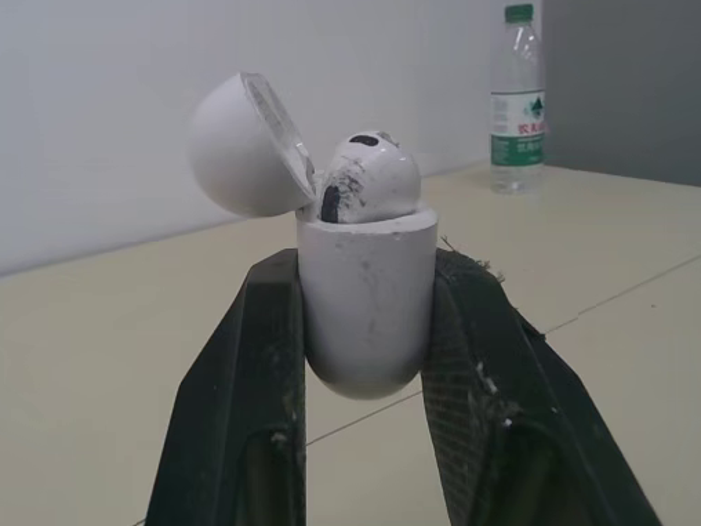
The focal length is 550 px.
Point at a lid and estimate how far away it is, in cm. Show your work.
Location: (250, 160)
Endpoints: (214, 90), (277, 214)
Size in pixels = sqrt((277 - 214)^2 + (214 - 90)^2) = 139 px
Physical size ≈ 1.9 cm
Distance from the camera = focal length * physical size / size in pixels = 550 * 1.9 / 139 = 7.5 cm
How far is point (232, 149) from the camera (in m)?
0.07
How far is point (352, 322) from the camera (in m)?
0.07
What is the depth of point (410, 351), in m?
0.08
